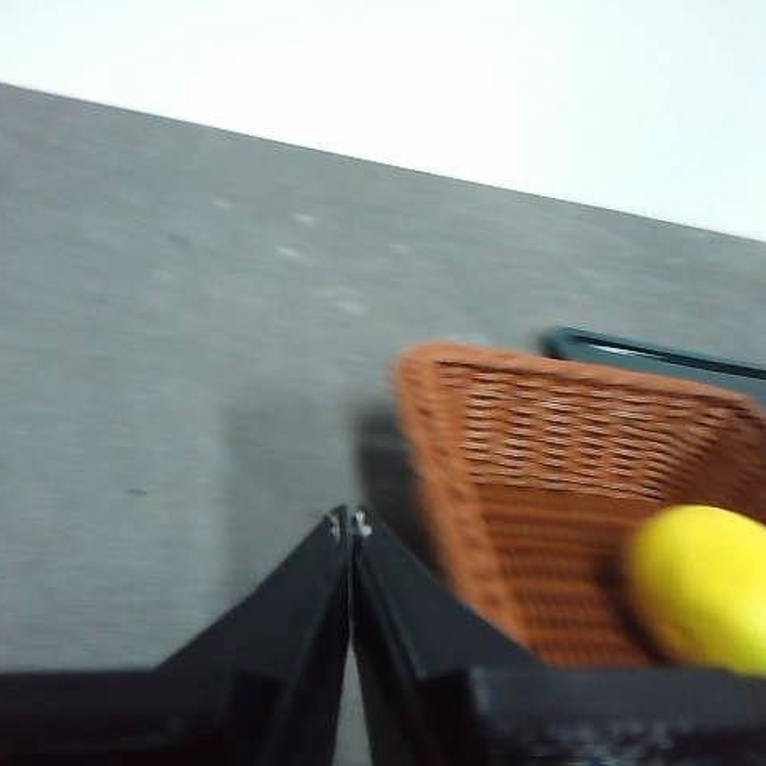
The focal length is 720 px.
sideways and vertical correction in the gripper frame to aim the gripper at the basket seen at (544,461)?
right by 9.1 cm / down by 8.1 cm
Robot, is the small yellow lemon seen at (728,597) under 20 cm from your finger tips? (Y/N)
Y
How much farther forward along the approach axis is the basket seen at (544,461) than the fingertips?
19.1 cm
